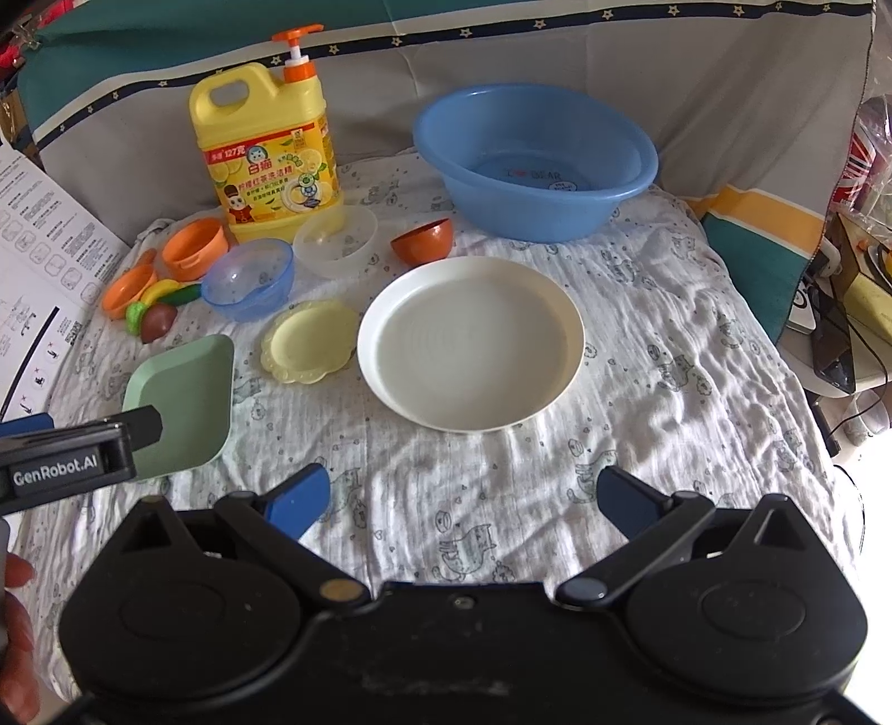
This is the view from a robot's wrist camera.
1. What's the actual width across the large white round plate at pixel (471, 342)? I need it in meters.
0.188 meters, roughly.
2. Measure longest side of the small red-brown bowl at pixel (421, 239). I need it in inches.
2.3 inches, roughly.
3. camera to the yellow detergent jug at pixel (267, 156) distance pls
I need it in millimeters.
Its depth is about 363 millimeters.
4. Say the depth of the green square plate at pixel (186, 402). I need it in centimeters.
It's 32.3 centimeters away.
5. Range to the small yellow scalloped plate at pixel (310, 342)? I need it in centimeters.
36.3 centimeters.
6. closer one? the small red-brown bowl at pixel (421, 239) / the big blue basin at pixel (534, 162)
The small red-brown bowl.
